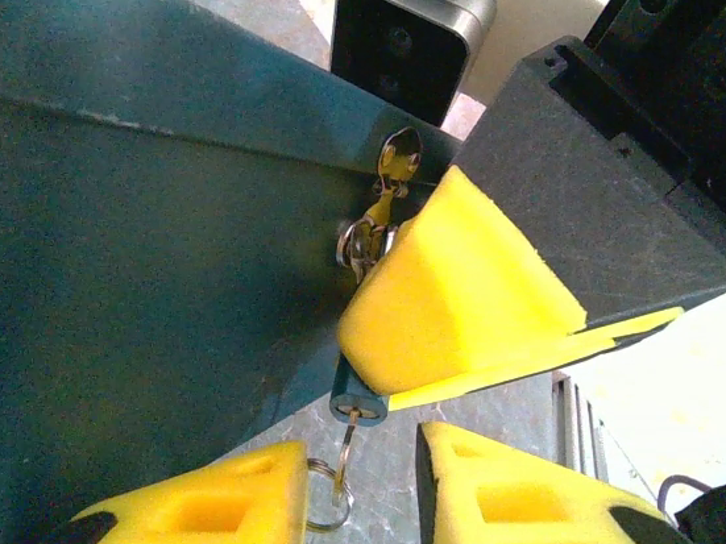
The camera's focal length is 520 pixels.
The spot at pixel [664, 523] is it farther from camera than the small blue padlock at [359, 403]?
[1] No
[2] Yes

[1] No

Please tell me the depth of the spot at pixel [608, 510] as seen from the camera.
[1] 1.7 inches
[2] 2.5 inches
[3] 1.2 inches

[2] 2.5 inches

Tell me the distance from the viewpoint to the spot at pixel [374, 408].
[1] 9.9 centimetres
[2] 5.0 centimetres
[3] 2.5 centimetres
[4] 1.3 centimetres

[1] 9.9 centimetres

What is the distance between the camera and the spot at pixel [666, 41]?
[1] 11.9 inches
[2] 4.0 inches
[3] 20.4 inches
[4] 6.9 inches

[2] 4.0 inches

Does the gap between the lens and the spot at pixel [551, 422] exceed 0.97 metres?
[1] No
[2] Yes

[1] No

